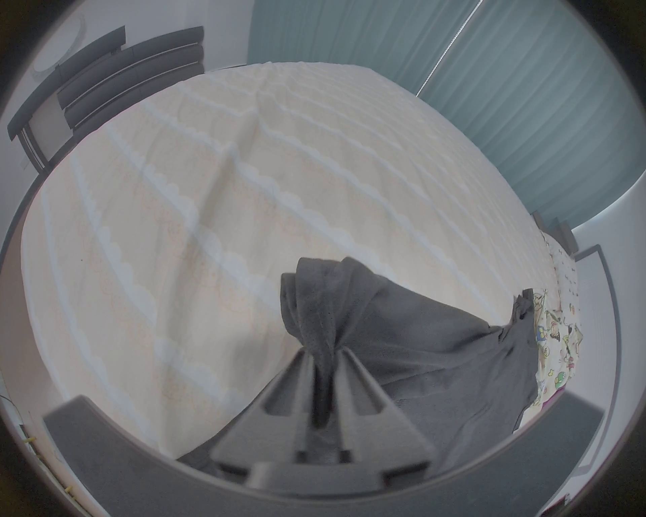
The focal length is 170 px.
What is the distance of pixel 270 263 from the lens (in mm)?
130

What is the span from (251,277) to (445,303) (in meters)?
0.197

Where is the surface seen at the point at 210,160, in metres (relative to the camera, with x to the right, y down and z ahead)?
(-0.115, -0.101, 0.147)

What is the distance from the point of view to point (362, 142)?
9.10 inches

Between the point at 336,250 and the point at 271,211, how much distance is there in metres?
0.066

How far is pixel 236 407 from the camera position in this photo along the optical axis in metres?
0.086

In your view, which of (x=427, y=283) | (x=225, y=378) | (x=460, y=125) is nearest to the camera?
(x=225, y=378)

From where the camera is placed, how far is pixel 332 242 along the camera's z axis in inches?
5.96

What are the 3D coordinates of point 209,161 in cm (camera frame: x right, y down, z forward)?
(-11.5, -9.9, 14.6)

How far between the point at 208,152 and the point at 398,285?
234 millimetres

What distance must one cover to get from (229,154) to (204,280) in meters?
0.130

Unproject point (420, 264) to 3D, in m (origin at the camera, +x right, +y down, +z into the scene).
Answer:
(0.106, 0.006, 0.174)

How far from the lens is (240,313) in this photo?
0.111 m

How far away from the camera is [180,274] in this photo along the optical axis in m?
0.105

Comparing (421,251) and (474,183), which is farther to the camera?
(474,183)

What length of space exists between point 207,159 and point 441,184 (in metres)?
0.356

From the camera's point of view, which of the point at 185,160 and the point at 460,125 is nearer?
the point at 185,160

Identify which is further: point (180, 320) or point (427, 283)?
point (427, 283)

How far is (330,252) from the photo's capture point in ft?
0.482

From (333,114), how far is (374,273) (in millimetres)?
279

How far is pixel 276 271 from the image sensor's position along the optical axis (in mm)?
129

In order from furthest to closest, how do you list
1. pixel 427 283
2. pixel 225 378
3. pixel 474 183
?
pixel 474 183 > pixel 427 283 > pixel 225 378

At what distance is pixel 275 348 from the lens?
4.30 inches
